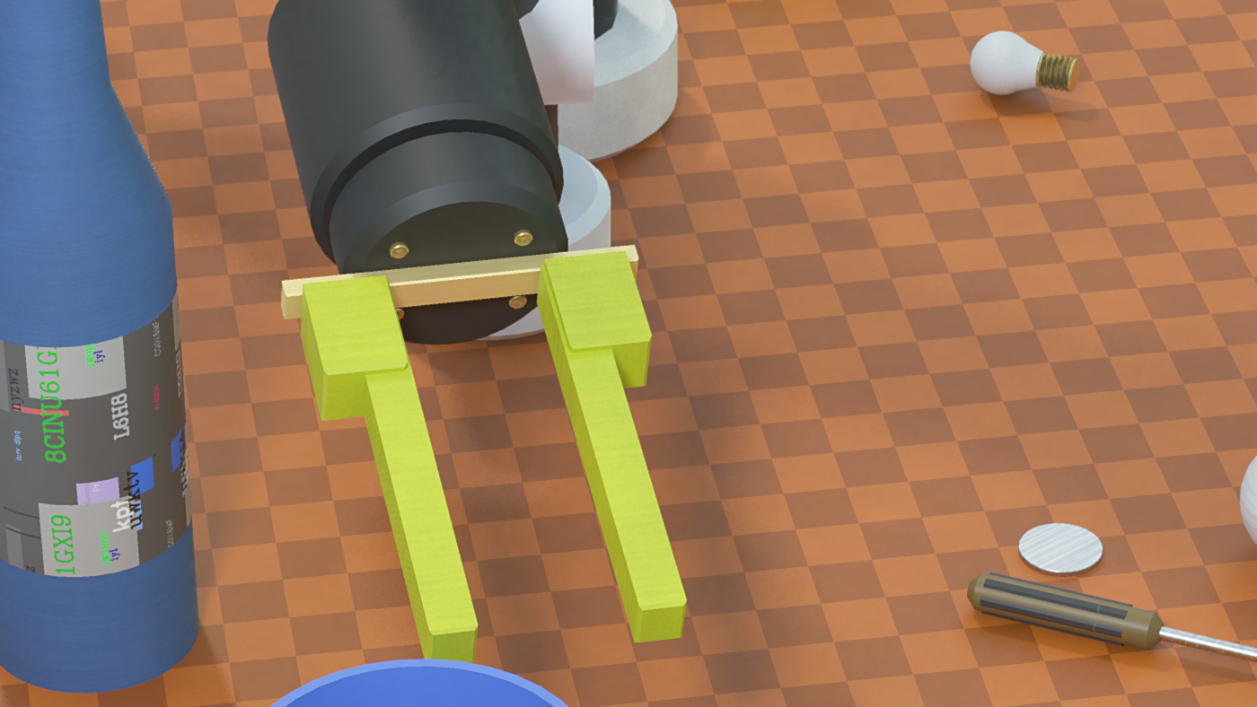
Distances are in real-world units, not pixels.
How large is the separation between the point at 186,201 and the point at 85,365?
0.29m

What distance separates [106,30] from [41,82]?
416mm

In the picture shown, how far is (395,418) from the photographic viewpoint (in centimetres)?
124.2

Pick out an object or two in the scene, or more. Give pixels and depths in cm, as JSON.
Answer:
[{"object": "coin", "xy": [1060, 550], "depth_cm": 139.0}]

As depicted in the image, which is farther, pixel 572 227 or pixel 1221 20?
pixel 1221 20

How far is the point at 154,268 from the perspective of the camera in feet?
4.20

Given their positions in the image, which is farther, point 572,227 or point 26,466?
point 572,227

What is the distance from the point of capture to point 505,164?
1281mm

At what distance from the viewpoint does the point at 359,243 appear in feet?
4.19

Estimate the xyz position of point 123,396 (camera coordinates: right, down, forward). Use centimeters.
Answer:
(-13.6, 1.2, 128.9)

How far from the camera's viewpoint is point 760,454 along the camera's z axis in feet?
4.71

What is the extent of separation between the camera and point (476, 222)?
50.29 inches

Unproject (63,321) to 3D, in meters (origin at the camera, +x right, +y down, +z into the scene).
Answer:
(-0.150, -0.008, 1.270)

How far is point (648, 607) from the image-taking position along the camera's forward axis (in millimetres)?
1205

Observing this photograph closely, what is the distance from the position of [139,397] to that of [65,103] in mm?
89

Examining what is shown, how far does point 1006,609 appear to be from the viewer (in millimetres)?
1358

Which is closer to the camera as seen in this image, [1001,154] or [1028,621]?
[1028,621]

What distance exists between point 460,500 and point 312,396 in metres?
0.07
